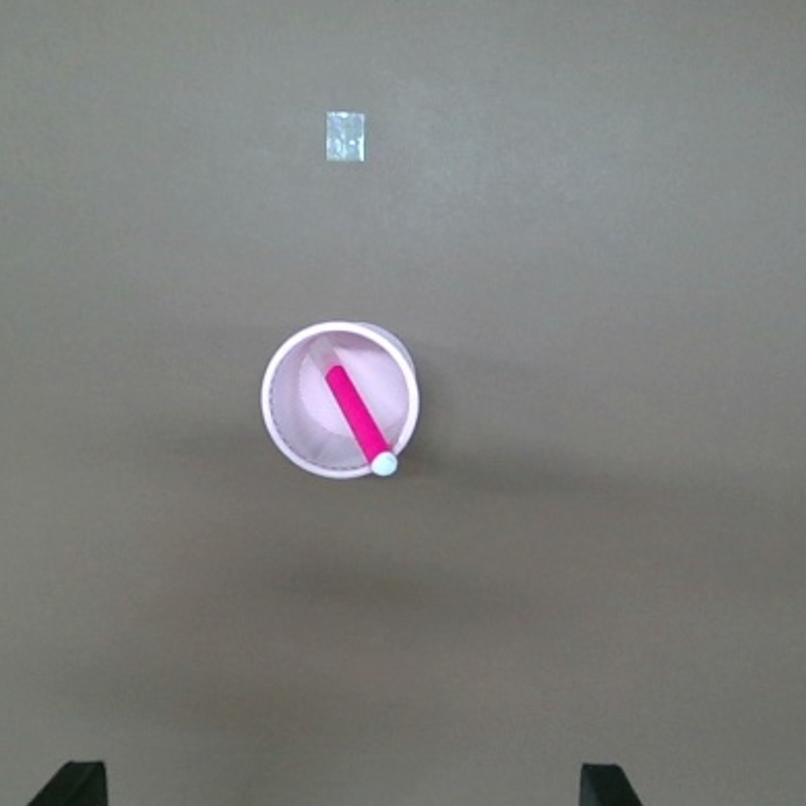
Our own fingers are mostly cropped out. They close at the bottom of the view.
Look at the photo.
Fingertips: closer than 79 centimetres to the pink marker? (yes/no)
Yes.
